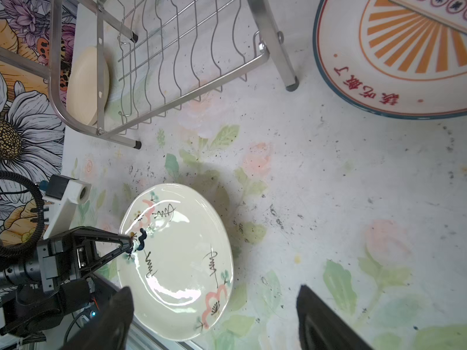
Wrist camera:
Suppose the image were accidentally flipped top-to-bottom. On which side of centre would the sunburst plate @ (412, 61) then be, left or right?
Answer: right
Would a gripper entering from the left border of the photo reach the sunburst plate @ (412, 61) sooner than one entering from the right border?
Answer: no
